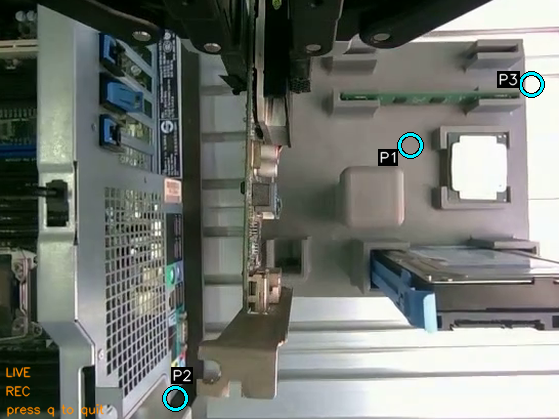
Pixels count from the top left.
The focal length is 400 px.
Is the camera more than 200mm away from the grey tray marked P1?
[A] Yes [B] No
A
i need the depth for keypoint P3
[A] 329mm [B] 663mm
A
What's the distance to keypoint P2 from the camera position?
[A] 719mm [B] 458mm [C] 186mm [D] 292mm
D
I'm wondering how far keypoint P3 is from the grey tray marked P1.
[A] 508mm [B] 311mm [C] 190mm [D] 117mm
D
